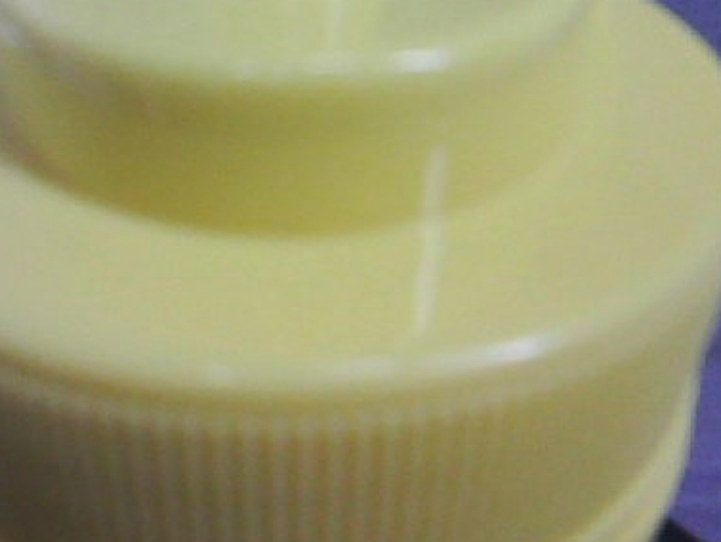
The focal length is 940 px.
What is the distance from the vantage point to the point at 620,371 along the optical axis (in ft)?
0.213

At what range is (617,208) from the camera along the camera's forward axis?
0.065m

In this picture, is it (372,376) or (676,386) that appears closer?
(372,376)

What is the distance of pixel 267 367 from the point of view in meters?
0.049

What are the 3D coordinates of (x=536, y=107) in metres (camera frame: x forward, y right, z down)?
(0.063, 0.011, -0.011)

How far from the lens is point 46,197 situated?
0.180ft

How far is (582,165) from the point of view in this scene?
0.218ft

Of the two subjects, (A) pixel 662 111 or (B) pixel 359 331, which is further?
(A) pixel 662 111

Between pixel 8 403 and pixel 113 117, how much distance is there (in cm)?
1.7

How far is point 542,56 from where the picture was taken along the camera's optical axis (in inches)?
2.41

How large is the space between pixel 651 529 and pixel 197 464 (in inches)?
1.61

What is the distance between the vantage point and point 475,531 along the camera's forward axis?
6.1 centimetres

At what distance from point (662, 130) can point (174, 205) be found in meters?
0.037

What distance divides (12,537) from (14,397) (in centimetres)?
1.4

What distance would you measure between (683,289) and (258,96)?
0.038 m

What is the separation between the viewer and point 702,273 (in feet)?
0.245

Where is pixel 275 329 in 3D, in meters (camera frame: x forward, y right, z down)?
(0.051, -0.005, 0.003)

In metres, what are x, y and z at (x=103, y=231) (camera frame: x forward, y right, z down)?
(0.054, -0.015, -0.002)

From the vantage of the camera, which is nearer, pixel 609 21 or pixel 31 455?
pixel 31 455

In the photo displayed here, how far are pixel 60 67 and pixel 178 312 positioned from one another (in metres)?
0.016

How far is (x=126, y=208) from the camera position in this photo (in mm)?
55
